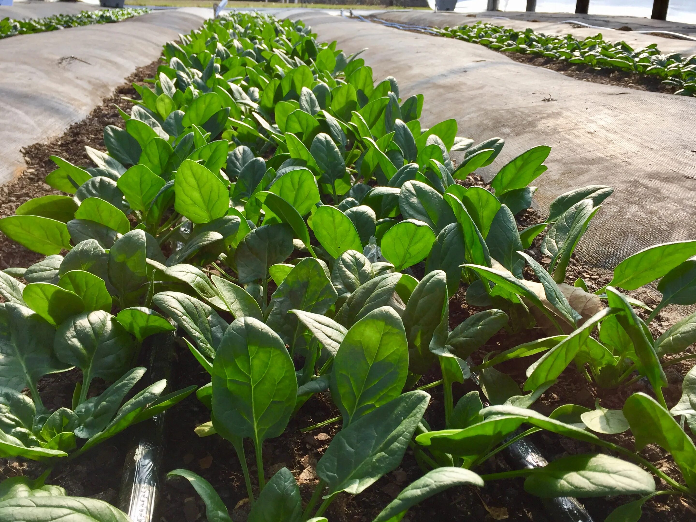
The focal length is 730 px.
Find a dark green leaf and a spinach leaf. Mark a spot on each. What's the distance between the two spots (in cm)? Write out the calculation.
Dark green leaf: at (370, 365), depth ≈ 51.1 cm
Spinach leaf: at (588, 478), depth ≈ 46.8 cm
Gap across the image ≈ 15.3 cm
Depth gap = 51.1 - 46.8 = 4.3 cm
Straight-line distance = √(gap across the image² + depth gap²) = √(15.3² + 4.3²) = 15.9 cm
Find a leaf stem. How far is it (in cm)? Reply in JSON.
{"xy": [244, 468], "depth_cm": 52.5}
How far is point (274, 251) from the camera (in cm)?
71.8
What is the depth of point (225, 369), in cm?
49.5
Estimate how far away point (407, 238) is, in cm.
66.5
